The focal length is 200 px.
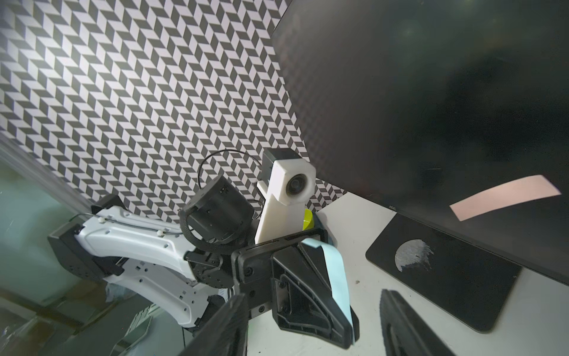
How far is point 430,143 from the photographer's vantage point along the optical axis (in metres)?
0.22

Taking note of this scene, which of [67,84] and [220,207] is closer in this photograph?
[220,207]

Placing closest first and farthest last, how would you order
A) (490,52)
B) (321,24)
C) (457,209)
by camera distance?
1. (490,52)
2. (457,209)
3. (321,24)

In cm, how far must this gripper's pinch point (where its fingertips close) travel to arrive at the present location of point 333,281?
5.1

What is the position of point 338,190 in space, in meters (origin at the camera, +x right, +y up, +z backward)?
(0.156, -0.017, -0.760)

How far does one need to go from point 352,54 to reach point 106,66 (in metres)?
0.61

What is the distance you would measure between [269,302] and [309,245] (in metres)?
0.07

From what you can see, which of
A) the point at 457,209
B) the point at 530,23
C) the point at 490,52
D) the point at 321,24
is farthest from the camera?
the point at 321,24

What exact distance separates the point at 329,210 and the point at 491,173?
536mm

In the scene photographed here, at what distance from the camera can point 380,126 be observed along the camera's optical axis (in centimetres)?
26.8

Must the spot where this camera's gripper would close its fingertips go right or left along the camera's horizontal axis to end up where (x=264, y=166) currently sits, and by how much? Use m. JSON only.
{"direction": "left", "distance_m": 0.029}

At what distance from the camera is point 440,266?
40.8 centimetres

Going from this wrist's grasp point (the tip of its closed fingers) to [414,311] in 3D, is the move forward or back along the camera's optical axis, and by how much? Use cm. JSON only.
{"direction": "back", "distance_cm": 2.1}

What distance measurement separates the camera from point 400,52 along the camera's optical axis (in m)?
0.20

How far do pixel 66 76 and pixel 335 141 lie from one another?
2.195 feet

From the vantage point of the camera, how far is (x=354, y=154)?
13.51 inches

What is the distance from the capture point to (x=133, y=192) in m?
0.63

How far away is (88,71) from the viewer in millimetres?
490

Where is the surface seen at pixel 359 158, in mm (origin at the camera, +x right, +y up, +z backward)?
(104, 42, -338)

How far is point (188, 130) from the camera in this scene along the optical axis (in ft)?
1.92

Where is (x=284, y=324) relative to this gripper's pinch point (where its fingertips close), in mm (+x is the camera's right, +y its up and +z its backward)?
(-12, -56, -69)

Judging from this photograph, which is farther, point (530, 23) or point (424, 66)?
point (424, 66)

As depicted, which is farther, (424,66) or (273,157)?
(424,66)

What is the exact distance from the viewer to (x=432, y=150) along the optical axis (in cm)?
22.1

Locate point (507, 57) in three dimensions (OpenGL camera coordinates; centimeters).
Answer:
(14.9, 8.6, -14.2)

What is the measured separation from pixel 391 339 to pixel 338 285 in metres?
0.06
